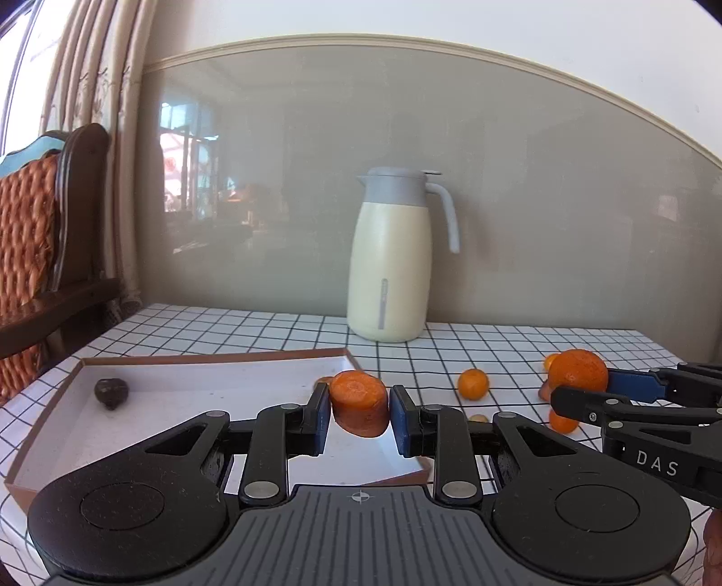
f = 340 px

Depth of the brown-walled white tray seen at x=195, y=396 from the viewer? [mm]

340 mm

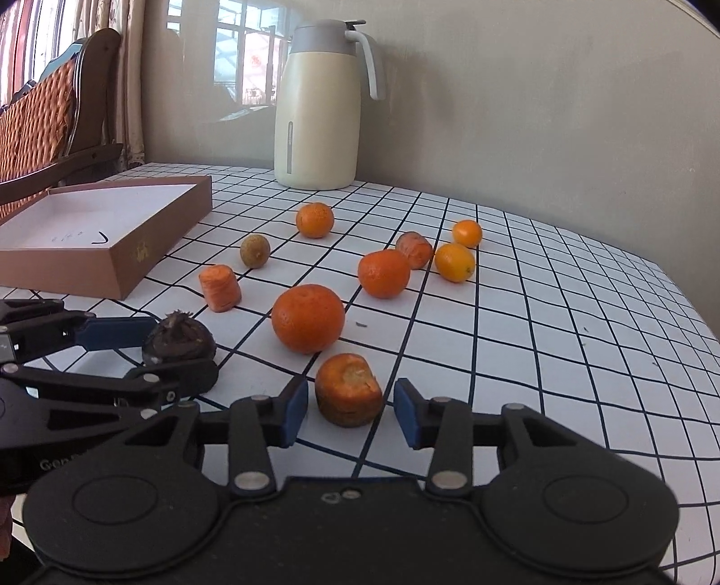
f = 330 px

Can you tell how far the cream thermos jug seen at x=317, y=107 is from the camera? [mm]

414 mm

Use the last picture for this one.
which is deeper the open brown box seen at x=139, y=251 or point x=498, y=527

the open brown box seen at x=139, y=251

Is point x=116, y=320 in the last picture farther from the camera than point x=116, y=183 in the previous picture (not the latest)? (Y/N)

N

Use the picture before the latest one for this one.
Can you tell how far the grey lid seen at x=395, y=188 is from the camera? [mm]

473 mm

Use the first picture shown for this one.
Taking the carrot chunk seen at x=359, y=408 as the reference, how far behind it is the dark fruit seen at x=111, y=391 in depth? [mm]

150 mm

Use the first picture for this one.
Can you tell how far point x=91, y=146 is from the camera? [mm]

457 mm

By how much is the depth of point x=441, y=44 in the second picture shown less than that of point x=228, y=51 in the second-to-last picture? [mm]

94 mm

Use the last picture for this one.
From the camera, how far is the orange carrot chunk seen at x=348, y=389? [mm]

152 mm

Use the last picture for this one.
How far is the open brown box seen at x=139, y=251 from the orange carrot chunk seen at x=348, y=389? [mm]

216 mm

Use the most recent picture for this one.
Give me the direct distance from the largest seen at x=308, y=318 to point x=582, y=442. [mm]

147 mm

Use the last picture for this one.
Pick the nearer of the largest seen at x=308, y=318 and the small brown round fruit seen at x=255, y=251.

the largest

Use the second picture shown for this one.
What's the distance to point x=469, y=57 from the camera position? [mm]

411 mm

